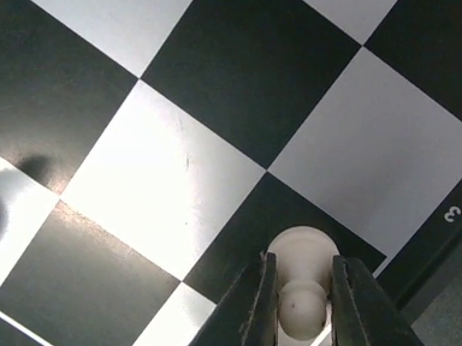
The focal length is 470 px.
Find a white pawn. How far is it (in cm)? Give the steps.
Position in the image: (304, 251)
Opposite edges: (300, 226), (315, 337)
Size in the image = √((315 - 300)² + (337 - 226)²) = 112 px
Real size ≈ 2.1 cm
Distance = focal length × real size / size in the image = 470 × 2.1 / 112 = 8.8 cm
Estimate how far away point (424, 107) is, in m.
0.093
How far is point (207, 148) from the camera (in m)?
0.096
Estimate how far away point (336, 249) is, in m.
0.097
